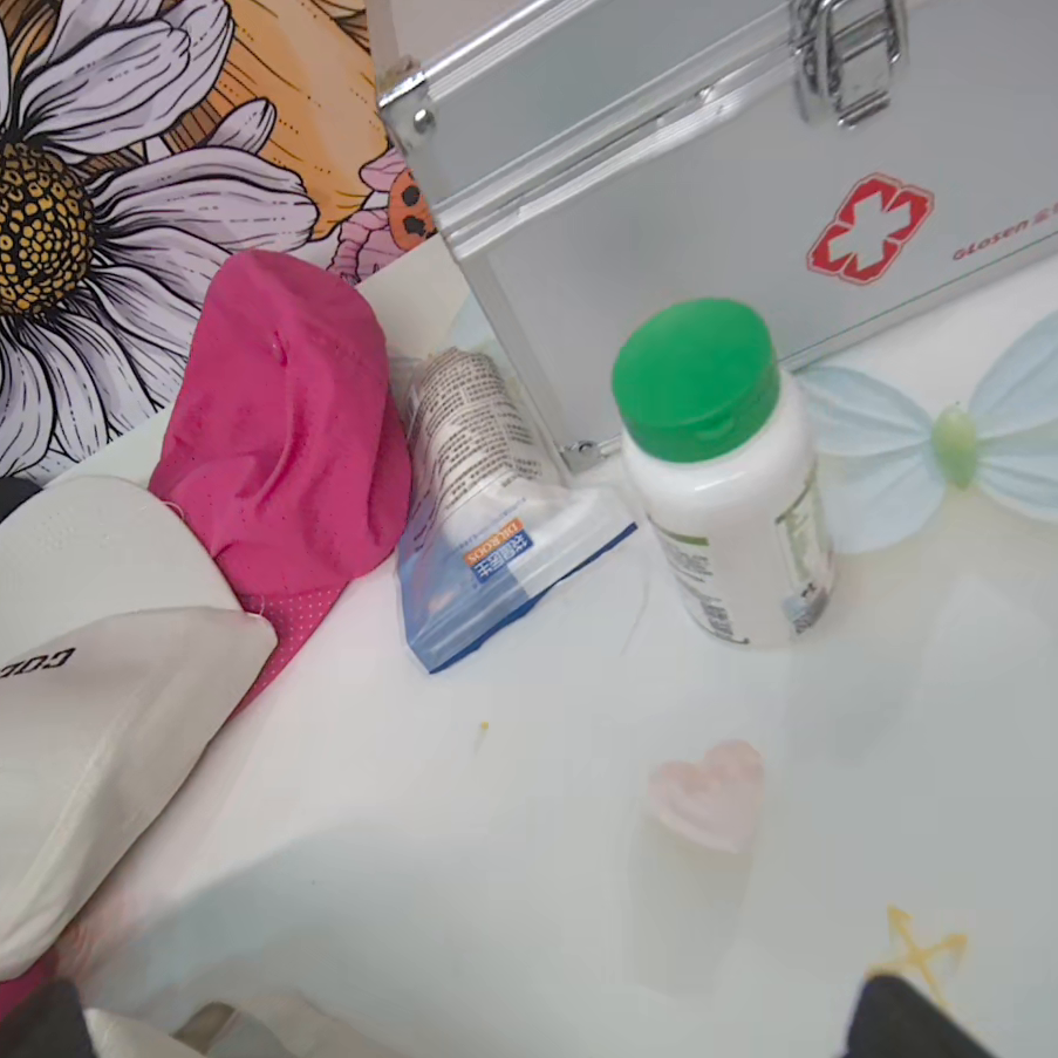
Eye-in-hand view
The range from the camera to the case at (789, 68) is 231 millimetres.
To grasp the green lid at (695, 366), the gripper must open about 38 millimetres.
